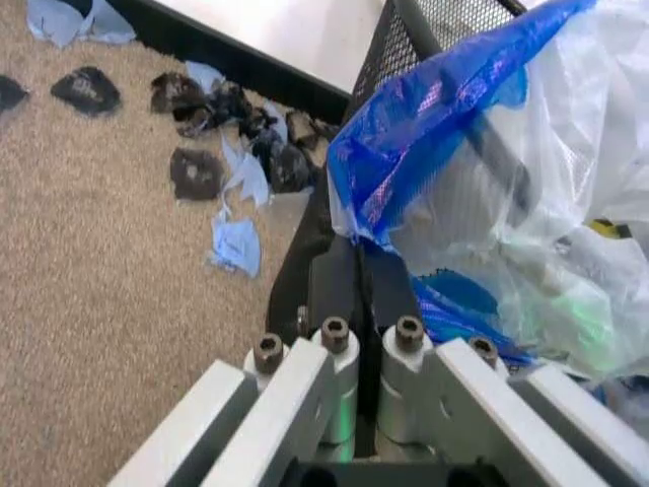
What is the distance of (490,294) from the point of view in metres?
0.134

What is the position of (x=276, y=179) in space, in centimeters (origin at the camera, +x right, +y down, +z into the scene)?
(-6.1, -6.6, 42.6)

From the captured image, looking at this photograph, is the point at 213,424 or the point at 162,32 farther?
the point at 162,32

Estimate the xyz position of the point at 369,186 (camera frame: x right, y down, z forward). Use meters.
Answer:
(0.016, -0.016, 0.116)

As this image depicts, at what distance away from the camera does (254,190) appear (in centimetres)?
40.0

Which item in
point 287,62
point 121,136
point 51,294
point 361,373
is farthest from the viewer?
point 287,62

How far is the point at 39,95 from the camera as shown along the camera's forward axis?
1.137 feet

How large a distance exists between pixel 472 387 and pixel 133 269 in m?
0.329

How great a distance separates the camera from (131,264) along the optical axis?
317 millimetres

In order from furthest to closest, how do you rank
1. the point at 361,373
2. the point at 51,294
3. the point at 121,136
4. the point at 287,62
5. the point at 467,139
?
the point at 287,62
the point at 121,136
the point at 51,294
the point at 467,139
the point at 361,373

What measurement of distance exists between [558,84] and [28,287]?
1.220ft

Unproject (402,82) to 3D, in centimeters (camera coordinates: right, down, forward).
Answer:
(2.7, -4.3, 11.5)

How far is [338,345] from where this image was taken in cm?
8.4

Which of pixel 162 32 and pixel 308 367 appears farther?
pixel 162 32

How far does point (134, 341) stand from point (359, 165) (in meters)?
0.265

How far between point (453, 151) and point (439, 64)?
2.4 centimetres

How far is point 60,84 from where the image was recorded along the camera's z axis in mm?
363

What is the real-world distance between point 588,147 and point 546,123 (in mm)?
17

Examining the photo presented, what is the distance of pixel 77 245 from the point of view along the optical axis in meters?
0.303

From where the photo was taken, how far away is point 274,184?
424 mm

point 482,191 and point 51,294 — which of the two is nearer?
point 482,191

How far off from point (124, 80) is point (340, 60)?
291mm

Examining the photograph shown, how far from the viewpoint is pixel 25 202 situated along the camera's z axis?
29.9cm
